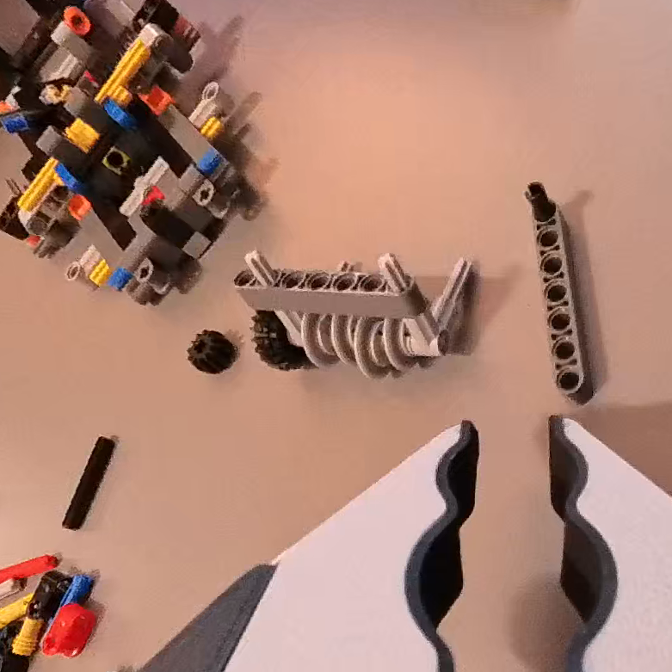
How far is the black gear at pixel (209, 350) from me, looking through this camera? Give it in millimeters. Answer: 232
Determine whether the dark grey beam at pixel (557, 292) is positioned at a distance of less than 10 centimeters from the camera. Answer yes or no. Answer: No
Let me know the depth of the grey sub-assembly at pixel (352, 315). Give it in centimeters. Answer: 18.4
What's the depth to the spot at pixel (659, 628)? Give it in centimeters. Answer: 7.1
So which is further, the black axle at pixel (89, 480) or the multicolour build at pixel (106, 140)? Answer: multicolour build
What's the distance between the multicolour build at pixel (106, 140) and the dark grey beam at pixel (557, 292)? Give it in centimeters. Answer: 17.4
